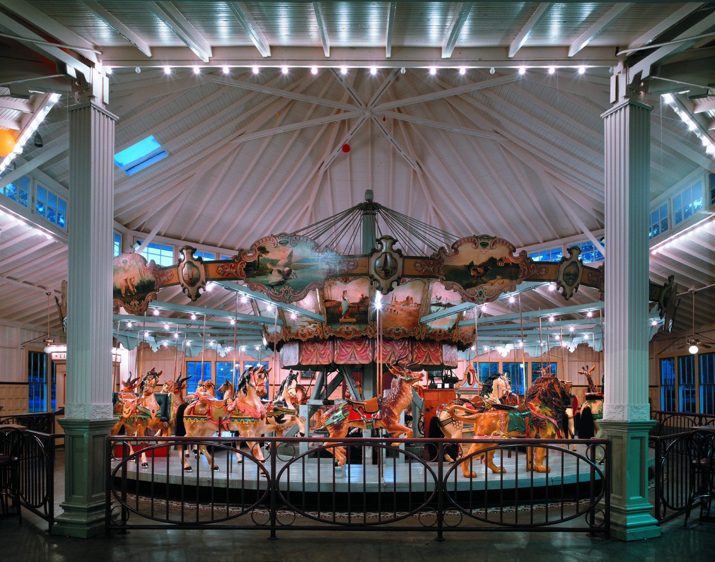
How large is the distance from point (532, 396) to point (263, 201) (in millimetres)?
11384

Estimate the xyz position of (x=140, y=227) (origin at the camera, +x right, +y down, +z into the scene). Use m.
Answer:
(-6.98, -1.71, 19.31)

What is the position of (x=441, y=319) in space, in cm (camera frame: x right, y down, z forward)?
(188, 87, 1340)

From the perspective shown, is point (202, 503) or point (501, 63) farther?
point (202, 503)

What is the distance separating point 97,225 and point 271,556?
14.0ft

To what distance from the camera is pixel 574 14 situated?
6859mm

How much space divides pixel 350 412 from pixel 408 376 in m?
1.19

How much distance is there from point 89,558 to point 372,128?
1450 centimetres

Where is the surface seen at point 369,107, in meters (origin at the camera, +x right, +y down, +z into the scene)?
(0.33, -4.73, 16.36)

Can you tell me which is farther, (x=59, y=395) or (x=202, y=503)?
(x=59, y=395)

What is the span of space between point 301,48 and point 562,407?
8367 millimetres

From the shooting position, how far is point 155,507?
29.7 feet

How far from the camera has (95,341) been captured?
7035 millimetres

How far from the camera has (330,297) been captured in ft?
42.2

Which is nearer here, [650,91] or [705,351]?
[650,91]

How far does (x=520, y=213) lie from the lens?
19.1 metres

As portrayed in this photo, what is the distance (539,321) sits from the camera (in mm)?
15359

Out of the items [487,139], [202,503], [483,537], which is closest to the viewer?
[483,537]

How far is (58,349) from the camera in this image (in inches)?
627

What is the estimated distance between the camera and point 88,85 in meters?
7.29

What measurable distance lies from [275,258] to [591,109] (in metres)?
7.78

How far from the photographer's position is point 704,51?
7.43m

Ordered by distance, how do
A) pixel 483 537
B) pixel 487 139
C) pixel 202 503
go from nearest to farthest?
pixel 483 537
pixel 202 503
pixel 487 139
